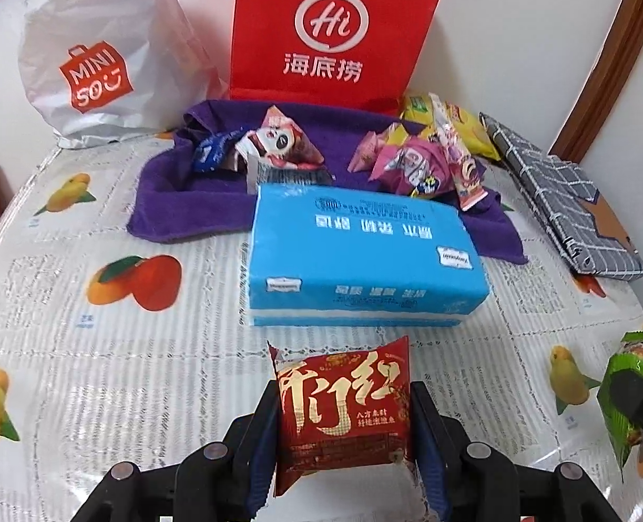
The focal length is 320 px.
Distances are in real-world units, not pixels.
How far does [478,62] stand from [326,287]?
0.537 metres

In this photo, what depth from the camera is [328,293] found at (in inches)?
7.20

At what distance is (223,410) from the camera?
0.557 ft

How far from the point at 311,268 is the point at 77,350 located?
0.177m

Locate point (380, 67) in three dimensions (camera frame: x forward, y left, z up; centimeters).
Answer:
(34.8, -6.7, 24.6)

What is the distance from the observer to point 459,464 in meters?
0.064

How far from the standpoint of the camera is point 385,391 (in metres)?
0.093

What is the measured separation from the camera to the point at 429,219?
0.219m

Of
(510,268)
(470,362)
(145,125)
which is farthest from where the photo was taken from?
(145,125)

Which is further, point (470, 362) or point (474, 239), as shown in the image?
point (474, 239)

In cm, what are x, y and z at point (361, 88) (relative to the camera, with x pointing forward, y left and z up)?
(37.1, -4.7, 22.3)

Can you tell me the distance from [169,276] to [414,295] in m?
0.176

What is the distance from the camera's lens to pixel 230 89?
0.367 meters

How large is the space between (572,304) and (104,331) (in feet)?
1.446

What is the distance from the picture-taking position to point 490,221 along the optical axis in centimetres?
27.8

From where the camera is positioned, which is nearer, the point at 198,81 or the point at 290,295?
the point at 290,295

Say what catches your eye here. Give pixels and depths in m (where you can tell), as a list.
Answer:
- purple towel (172, 205): 0.232 m
- blue tissue pack (361, 258): 0.186 m
- red paper bag (330, 27)
- red snack packet (343, 410): 0.090 m
- fruit-print cover (88, 342): 0.180 m
- white plastic bag (93, 63)

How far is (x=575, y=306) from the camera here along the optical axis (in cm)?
27.5
